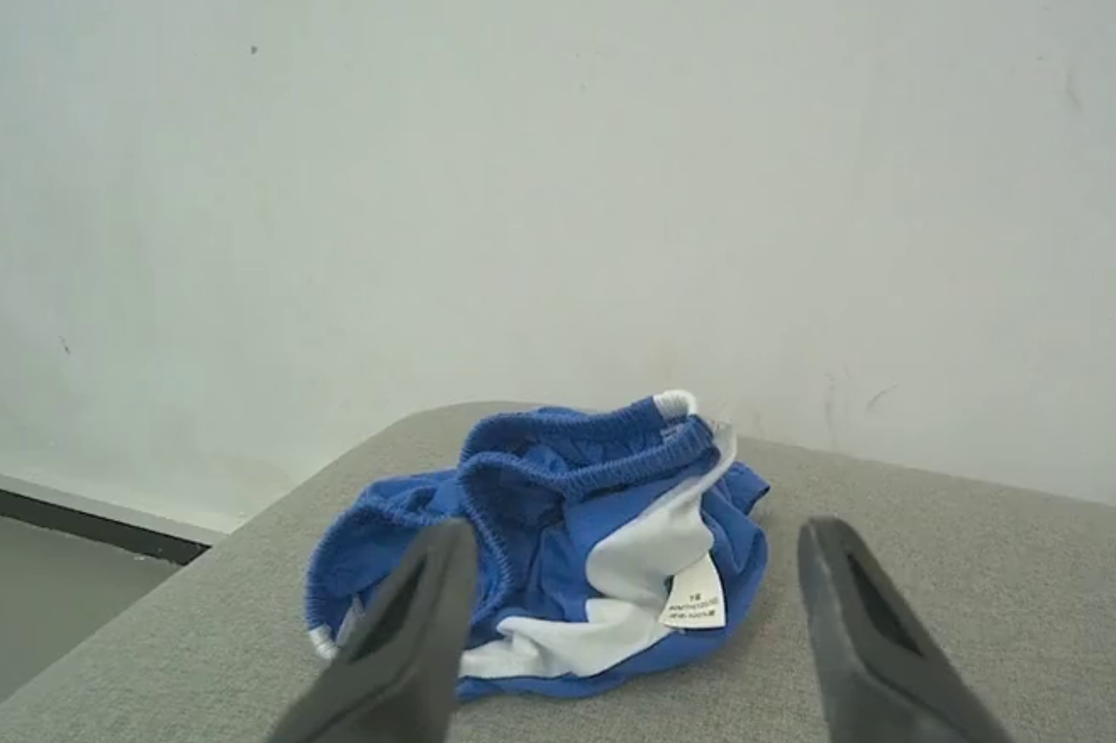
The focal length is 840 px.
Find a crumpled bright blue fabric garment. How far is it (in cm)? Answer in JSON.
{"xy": [553, 513], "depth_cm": 32.8}
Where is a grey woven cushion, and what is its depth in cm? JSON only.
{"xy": [1113, 718], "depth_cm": 31.1}
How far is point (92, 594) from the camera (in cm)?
99.5
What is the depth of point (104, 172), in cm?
81.1
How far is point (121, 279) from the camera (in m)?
0.866
